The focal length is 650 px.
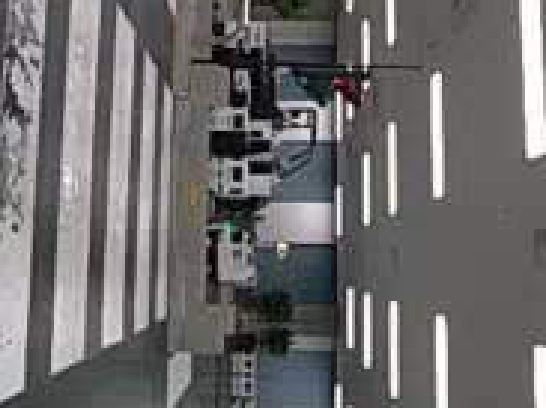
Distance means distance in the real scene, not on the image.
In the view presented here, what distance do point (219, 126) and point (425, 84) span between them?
3.281 meters

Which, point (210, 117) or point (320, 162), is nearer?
point (210, 117)

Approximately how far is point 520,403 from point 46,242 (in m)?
3.280

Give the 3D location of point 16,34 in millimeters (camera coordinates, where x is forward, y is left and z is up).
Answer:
(2488, 1031, 683)

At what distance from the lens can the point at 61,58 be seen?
3.050m

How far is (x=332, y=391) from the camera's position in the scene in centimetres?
1377.1

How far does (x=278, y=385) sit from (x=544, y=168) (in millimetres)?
10690

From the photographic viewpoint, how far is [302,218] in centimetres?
1393.0

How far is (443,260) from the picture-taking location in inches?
252.60

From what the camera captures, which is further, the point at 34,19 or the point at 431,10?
the point at 431,10

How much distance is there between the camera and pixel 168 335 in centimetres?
645.4

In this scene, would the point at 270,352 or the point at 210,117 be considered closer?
the point at 210,117

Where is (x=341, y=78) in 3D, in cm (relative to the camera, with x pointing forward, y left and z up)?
(670.5, -68.5, 128.9)

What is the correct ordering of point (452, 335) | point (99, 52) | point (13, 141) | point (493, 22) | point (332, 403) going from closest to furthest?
point (13, 141), point (99, 52), point (493, 22), point (452, 335), point (332, 403)

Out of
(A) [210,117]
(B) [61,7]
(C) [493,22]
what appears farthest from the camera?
(A) [210,117]

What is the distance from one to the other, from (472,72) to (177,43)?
113.16 inches

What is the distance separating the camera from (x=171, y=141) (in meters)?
6.528

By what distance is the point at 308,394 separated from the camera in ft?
45.444

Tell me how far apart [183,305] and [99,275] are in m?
3.109

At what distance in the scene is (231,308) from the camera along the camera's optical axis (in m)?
8.744

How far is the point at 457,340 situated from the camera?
593.7 cm

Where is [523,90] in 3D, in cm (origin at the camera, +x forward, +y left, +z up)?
(448.4, -166.3, 76.4)

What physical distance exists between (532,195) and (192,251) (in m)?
3.965
